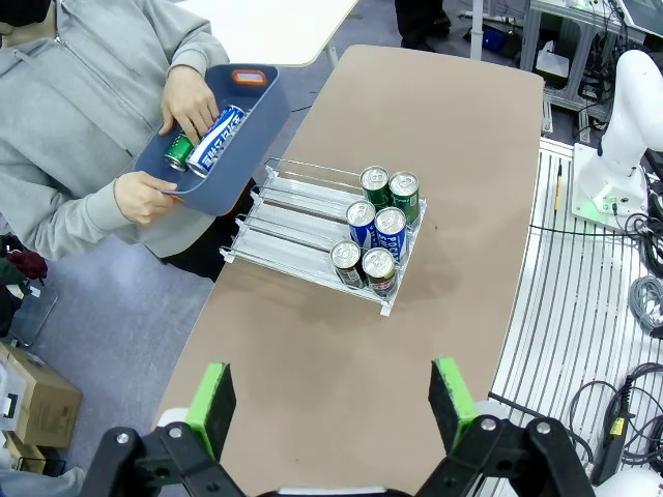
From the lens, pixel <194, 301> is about 180.2 cm away.
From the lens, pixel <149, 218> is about 56.8 cm away.
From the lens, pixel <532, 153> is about 76.2 cm away.
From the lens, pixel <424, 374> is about 62.5 cm away.
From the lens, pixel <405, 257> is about 70.3 cm away.
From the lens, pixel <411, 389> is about 61.8 cm away.
